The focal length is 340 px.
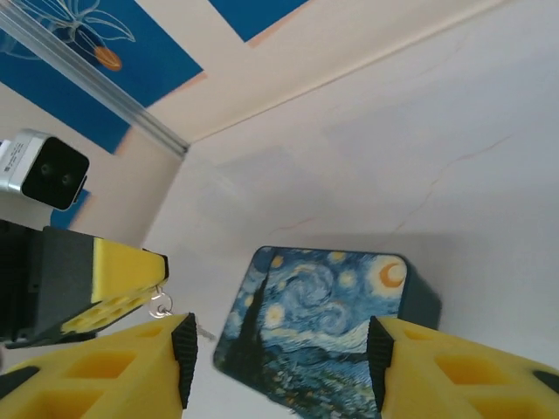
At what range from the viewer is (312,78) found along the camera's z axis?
0.640 metres

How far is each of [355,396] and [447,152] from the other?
271mm

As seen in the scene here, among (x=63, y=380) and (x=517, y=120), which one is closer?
(x=63, y=380)

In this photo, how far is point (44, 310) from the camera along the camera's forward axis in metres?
0.177

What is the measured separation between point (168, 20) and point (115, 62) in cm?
20.5

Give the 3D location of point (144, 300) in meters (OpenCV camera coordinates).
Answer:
(-0.080, 0.056, 0.205)

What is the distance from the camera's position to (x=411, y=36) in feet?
1.699

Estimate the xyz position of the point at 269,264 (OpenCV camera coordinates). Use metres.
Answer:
(-0.007, 0.056, 0.345)

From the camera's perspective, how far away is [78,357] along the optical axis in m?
0.068

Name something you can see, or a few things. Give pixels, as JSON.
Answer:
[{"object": "key", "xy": [162, 304]}]

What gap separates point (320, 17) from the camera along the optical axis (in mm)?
538

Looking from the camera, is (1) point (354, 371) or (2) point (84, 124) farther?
(2) point (84, 124)

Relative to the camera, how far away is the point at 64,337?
0.662ft

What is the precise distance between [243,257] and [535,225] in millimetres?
350

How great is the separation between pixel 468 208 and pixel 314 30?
15.52 inches

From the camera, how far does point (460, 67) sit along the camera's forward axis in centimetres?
42.2

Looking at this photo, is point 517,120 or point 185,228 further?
point 185,228

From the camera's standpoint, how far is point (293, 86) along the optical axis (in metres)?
0.668
